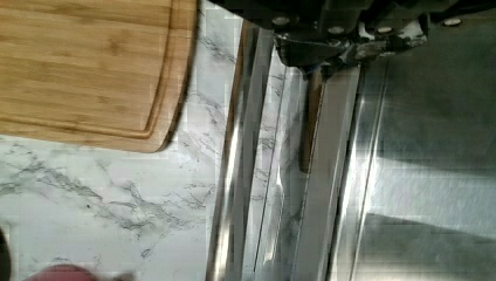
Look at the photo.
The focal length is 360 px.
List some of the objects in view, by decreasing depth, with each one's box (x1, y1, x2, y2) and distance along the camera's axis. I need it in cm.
1. wooden cutting board: [0, 0, 197, 152]; 38.2 cm
2. stainless steel sink: [208, 15, 496, 281]; 20.0 cm

